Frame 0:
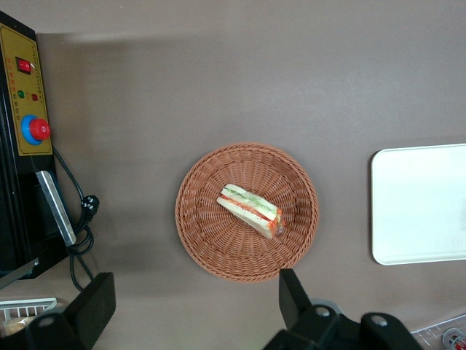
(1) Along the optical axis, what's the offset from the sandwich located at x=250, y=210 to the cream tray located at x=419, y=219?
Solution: 111 mm
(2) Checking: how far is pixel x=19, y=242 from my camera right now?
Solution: 501 mm
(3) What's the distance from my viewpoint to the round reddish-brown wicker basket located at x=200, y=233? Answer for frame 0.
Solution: 623 mm
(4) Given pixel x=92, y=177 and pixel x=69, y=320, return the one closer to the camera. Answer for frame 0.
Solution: pixel x=69, y=320
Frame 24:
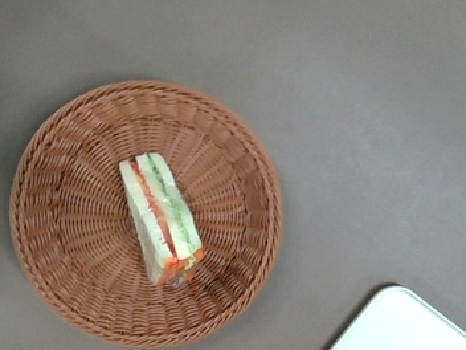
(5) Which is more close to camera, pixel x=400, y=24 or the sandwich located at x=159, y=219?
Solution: the sandwich located at x=159, y=219
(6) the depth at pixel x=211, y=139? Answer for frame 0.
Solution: 616 mm
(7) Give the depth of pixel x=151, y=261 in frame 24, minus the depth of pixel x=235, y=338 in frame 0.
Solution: -148 mm
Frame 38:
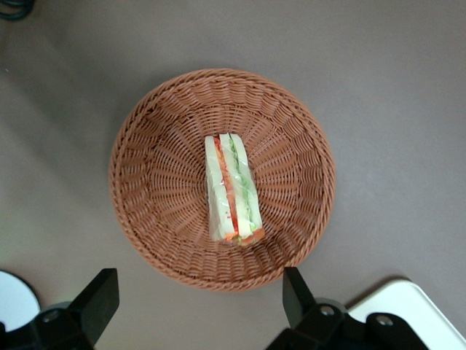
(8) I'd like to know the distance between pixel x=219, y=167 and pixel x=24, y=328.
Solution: 247 mm
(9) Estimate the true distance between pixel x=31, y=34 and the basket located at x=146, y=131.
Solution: 217 mm
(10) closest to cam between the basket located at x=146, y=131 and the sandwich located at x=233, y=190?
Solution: the sandwich
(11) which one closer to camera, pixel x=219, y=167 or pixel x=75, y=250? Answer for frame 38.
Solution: pixel x=219, y=167
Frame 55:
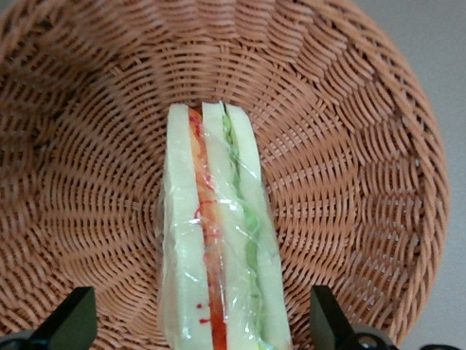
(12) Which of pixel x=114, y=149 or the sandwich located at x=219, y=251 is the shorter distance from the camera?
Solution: the sandwich located at x=219, y=251
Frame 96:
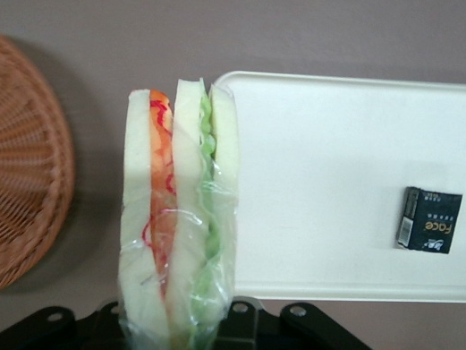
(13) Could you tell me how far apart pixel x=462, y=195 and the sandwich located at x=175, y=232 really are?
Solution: 423 mm
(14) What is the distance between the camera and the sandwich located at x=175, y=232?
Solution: 129 mm
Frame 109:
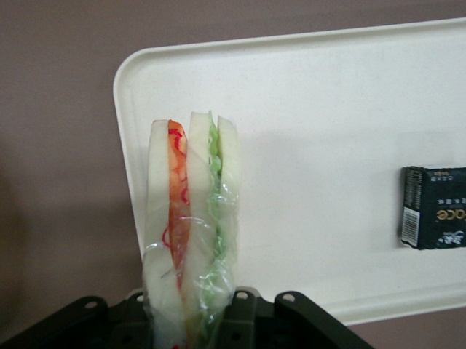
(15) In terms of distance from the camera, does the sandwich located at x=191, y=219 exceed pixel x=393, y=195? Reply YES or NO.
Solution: NO
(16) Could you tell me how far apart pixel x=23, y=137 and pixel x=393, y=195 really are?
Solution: 331 mm
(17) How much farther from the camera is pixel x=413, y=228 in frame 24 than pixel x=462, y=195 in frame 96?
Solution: 202 mm
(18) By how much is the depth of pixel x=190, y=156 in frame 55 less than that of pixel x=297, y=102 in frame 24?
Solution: 426 mm
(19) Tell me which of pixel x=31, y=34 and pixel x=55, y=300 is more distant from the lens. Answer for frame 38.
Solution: pixel x=55, y=300
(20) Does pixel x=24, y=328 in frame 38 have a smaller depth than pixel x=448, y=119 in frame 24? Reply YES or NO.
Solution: YES
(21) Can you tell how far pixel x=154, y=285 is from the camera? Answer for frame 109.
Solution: 119 mm
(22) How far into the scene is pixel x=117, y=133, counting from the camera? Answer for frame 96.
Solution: 391 mm
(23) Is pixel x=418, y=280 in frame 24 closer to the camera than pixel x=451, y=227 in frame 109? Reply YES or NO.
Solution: NO
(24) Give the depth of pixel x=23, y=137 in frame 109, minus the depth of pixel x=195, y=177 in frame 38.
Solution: -168 mm
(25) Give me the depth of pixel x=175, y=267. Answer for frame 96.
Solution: 122 mm
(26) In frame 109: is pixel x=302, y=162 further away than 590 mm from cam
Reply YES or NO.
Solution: NO
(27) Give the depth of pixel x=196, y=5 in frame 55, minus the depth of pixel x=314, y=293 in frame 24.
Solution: -426 mm
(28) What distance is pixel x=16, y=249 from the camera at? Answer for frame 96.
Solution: 374 mm
